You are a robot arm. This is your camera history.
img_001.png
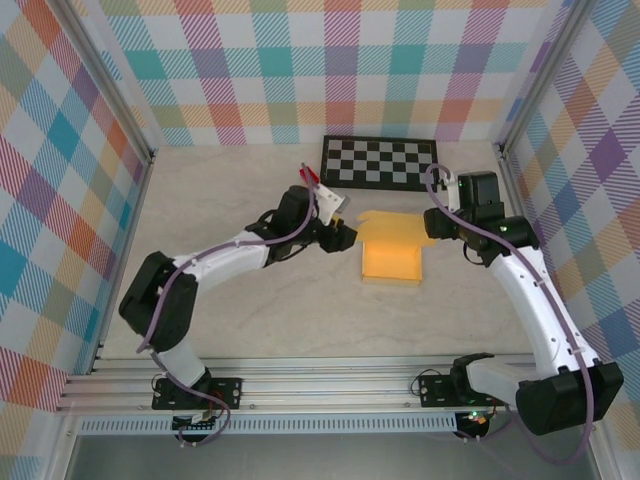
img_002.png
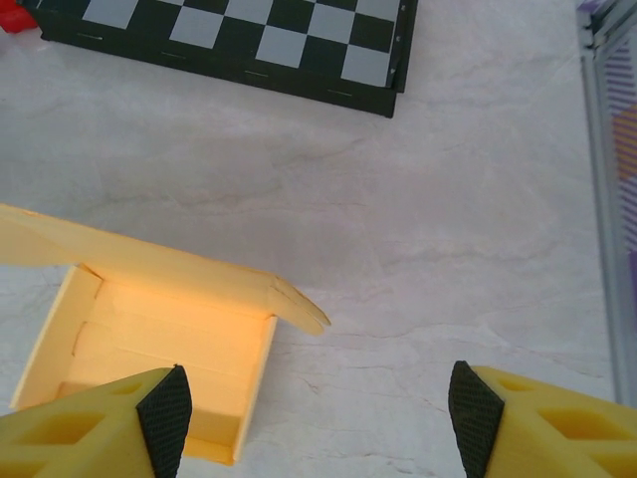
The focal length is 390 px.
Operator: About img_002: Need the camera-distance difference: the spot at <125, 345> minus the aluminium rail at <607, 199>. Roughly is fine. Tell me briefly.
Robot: Roughly -8 cm.
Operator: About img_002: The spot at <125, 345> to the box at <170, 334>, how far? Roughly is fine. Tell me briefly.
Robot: Approximately 4 cm.
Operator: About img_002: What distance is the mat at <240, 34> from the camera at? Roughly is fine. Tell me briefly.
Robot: It's 36 cm away.
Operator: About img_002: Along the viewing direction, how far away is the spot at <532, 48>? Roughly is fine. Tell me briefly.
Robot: Looks like 44 cm.
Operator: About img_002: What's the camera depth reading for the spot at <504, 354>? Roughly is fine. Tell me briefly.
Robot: The camera is 34 cm from the spot at <504, 354>.
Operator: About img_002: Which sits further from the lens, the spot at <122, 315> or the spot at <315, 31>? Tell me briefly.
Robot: It's the spot at <315, 31>.
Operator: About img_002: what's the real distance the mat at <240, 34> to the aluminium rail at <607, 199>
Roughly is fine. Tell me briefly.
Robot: Best guess: 40 cm.
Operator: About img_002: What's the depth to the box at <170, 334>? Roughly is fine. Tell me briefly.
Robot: Estimated at 32 cm.
